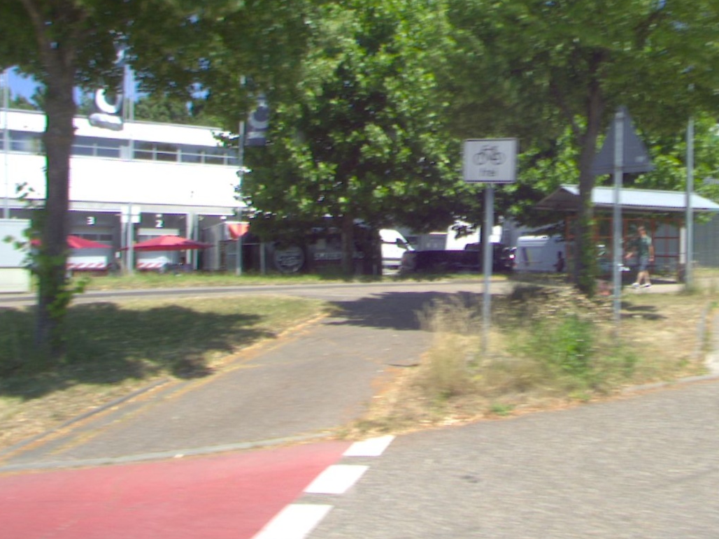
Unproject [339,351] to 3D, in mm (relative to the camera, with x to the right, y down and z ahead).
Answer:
(-231, 1019, 9027)

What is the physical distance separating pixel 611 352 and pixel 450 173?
12.7 meters

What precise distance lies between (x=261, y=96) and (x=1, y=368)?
14.7 feet

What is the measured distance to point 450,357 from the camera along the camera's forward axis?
6.26 meters

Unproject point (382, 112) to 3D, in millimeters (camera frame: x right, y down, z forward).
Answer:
(684, -4236, 19174)

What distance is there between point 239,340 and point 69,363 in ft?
7.25

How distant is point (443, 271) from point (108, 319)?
1271cm

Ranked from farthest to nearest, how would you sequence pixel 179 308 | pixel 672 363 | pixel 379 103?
pixel 379 103 > pixel 179 308 > pixel 672 363

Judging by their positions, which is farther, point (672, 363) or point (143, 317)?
point (143, 317)

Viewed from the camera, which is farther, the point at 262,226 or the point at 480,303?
the point at 262,226

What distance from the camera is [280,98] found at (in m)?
9.47

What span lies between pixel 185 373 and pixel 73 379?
110 cm

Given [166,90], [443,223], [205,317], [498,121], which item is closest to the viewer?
[498,121]

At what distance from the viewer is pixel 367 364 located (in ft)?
26.8

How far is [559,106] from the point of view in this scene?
1116 centimetres

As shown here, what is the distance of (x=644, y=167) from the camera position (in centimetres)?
707

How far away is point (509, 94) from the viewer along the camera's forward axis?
31.1 ft

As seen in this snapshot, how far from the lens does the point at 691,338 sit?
29.9 feet

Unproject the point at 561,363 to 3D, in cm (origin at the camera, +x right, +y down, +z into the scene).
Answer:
(195, 88, 642)

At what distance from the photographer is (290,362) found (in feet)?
27.9

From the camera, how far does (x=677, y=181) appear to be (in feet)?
71.1

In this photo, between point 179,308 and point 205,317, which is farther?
point 179,308

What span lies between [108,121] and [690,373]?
16.7 meters
